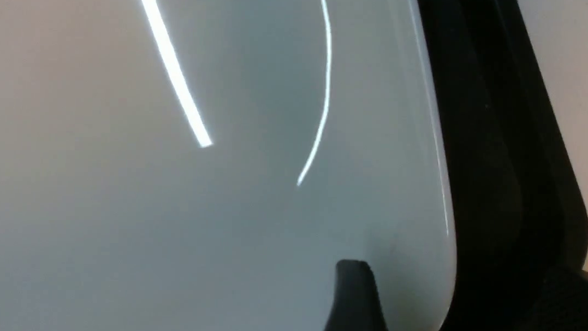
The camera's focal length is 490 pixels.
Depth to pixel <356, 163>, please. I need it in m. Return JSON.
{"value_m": 0.155}

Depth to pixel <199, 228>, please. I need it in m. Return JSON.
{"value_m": 0.170}

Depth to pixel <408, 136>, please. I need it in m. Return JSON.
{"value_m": 0.145}

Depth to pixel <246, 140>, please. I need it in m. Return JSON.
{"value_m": 0.166}

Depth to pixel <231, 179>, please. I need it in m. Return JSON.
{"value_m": 0.168}

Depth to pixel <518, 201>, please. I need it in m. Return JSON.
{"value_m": 0.152}

